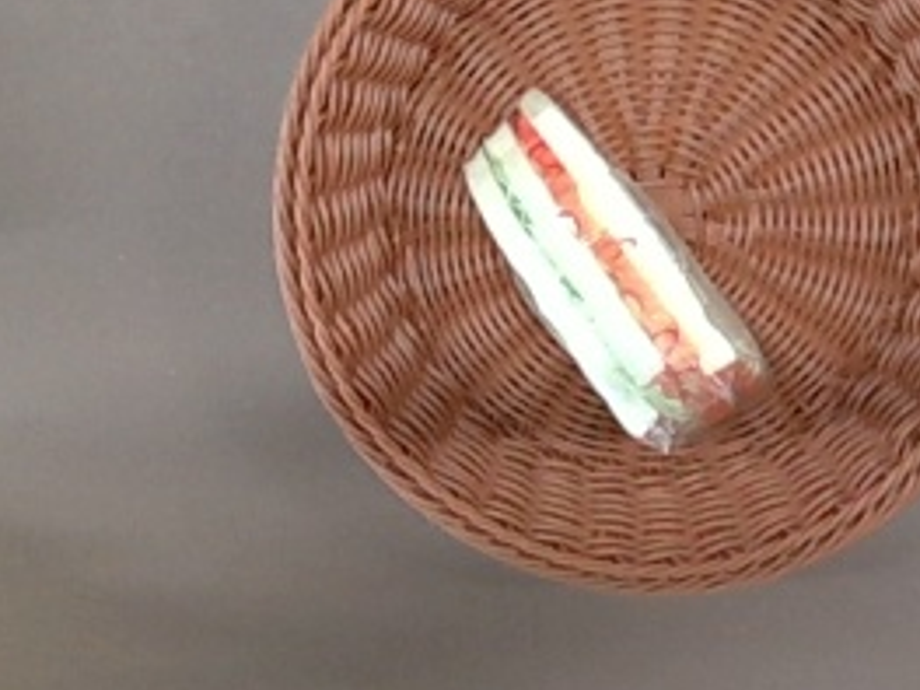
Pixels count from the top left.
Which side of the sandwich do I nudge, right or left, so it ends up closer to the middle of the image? right
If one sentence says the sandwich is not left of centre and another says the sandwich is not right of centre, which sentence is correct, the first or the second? the first
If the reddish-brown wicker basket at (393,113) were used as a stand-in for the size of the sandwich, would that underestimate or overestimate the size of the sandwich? overestimate
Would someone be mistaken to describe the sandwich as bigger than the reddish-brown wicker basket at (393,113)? yes
